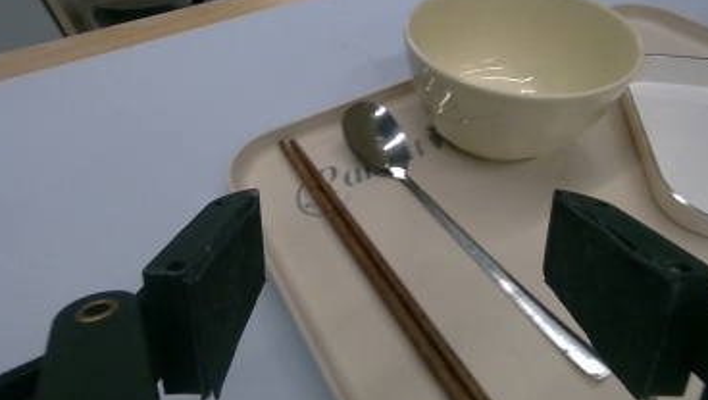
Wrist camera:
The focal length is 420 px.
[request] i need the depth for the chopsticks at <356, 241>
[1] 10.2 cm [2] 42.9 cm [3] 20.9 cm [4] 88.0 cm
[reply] [3] 20.9 cm
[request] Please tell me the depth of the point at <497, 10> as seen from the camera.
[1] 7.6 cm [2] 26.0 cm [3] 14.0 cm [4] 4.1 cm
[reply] [2] 26.0 cm
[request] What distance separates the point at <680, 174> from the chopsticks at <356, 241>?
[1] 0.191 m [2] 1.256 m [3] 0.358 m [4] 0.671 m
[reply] [1] 0.191 m
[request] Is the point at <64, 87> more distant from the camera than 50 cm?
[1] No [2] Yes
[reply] [1] No
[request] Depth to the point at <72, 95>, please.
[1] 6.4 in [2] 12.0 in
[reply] [2] 12.0 in
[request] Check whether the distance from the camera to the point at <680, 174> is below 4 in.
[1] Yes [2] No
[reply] [2] No
